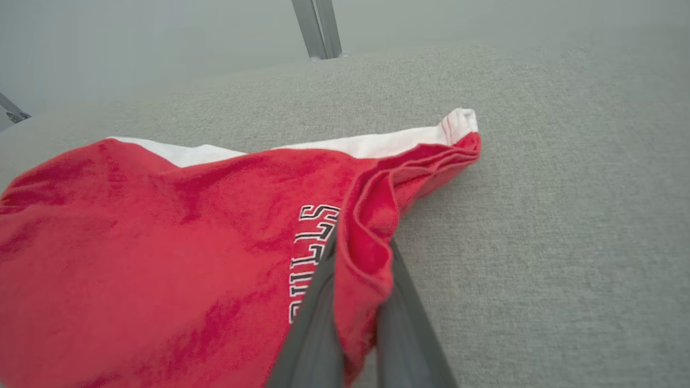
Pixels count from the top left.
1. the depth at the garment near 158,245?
It's 166mm away.
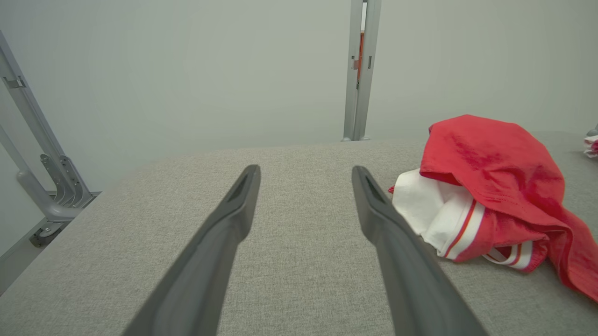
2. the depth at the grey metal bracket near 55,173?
It's 788mm away.
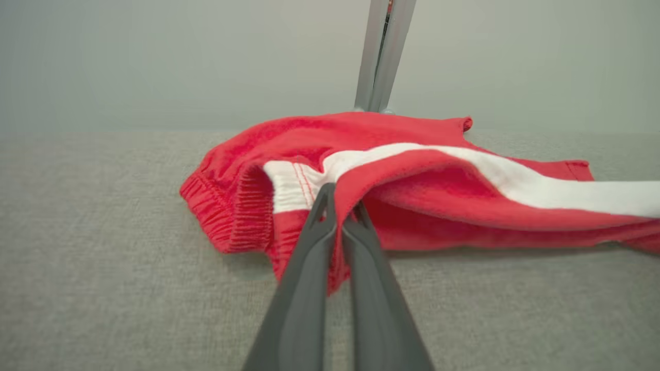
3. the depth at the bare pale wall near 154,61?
It's 437mm away.
